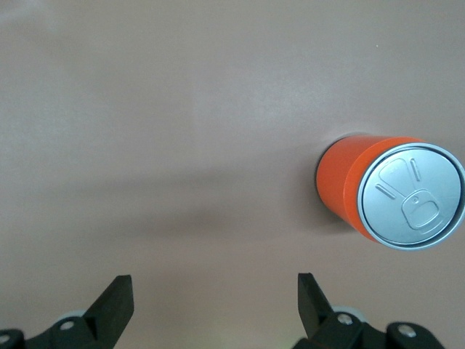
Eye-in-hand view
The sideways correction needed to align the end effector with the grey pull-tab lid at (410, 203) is 27.6 cm right.
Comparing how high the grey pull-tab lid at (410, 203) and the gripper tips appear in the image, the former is higher.
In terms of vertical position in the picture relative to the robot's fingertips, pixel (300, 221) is further up.
